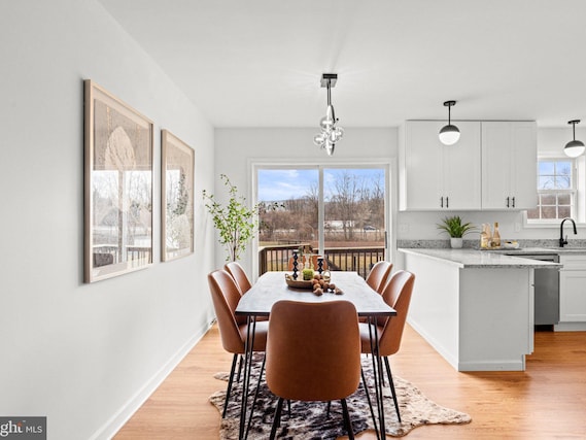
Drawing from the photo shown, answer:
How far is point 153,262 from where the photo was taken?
2.95m

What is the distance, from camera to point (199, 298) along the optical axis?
4.29 meters

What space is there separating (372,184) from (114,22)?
3506 millimetres

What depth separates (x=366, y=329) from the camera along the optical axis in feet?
9.03

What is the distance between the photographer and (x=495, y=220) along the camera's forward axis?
16.3ft

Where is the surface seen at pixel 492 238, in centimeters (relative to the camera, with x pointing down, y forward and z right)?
(22, 462, 236)

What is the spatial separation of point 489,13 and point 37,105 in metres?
2.37

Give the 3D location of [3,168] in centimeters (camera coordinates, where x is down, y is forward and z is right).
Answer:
(-19, 149, -106)

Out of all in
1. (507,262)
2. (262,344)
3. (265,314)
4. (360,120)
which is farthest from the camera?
(360,120)

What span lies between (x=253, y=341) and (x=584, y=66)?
318 centimetres

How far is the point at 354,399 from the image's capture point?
8.87ft

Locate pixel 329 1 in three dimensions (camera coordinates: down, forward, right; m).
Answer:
(-1.18, 2.15, 0.20)

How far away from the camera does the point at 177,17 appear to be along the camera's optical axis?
232 cm

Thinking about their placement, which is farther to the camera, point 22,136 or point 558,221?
point 558,221

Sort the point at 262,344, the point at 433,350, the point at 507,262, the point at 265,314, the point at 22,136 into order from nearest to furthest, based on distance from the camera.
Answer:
1. the point at 22,136
2. the point at 265,314
3. the point at 262,344
4. the point at 507,262
5. the point at 433,350

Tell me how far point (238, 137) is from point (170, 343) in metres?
2.70

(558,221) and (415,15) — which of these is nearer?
(415,15)

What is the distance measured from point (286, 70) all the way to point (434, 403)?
8.68ft

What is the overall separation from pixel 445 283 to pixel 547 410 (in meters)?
1.24

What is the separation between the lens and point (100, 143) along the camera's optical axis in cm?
212

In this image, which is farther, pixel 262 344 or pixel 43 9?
pixel 262 344

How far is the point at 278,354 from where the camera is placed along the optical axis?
1.90 m

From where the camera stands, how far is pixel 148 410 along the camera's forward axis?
2613 mm
